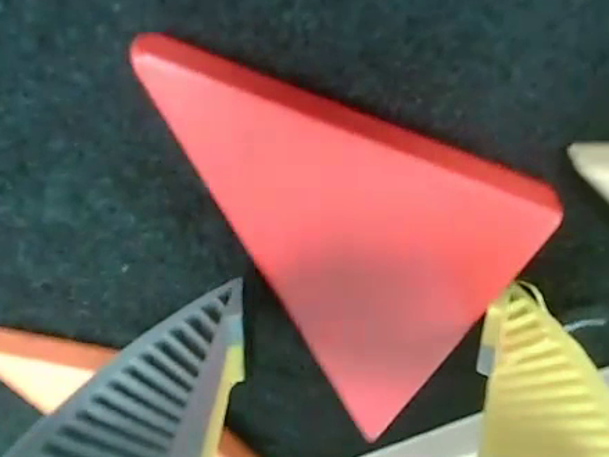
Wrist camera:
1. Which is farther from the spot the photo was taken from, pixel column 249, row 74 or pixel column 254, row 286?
pixel column 254, row 286
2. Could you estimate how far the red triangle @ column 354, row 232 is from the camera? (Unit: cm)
10.4
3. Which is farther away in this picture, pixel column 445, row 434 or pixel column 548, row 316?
pixel column 445, row 434
